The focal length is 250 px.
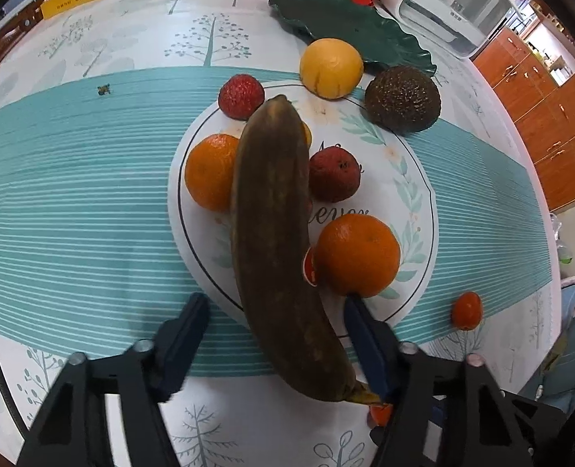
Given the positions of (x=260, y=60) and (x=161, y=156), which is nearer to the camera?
(x=161, y=156)

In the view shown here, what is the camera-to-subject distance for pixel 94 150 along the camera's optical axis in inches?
4.95

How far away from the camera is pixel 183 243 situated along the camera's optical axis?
0.418ft

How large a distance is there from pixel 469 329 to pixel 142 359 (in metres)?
0.21

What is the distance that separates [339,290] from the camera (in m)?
0.12

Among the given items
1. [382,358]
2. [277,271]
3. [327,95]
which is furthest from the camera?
[327,95]

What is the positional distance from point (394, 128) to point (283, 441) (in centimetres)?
24.1

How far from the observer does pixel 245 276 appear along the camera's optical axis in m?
0.10

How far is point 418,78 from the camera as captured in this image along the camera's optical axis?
0.15m

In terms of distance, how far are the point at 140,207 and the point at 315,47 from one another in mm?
171

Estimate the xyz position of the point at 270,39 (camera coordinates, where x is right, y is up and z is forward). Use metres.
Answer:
(-0.014, 0.205, 0.202)

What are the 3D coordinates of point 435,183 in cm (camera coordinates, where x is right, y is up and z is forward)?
(13.7, 4.6, 19.5)

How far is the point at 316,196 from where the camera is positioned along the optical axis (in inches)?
5.88

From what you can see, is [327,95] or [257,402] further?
[327,95]

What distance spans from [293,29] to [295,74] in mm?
103

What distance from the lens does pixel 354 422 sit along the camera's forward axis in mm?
120

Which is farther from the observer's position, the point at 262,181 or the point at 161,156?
the point at 161,156

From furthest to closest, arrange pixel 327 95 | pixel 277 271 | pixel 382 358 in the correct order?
pixel 327 95 > pixel 277 271 > pixel 382 358

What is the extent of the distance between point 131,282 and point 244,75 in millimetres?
146

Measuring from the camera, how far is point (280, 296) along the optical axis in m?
0.10

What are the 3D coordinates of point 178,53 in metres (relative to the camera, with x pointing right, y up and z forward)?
(-0.098, 0.169, 0.168)

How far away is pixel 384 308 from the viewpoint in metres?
0.15

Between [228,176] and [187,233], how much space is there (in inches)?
1.63
